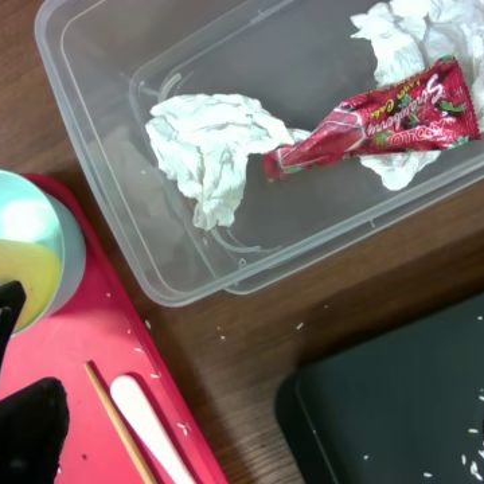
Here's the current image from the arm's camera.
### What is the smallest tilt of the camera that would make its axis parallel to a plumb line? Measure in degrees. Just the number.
13

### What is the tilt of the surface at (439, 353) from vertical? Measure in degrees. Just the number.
90

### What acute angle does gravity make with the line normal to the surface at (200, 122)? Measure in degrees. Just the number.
9

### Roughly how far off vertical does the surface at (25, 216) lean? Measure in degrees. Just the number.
77

